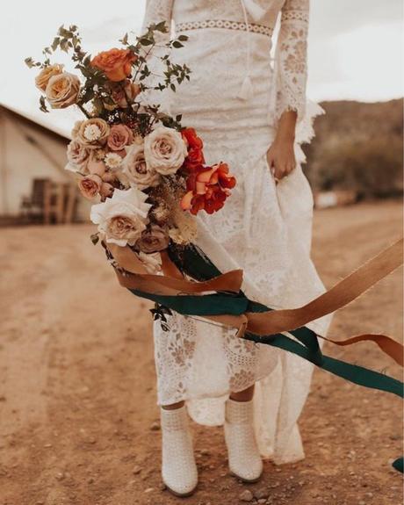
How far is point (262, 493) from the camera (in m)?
2.828
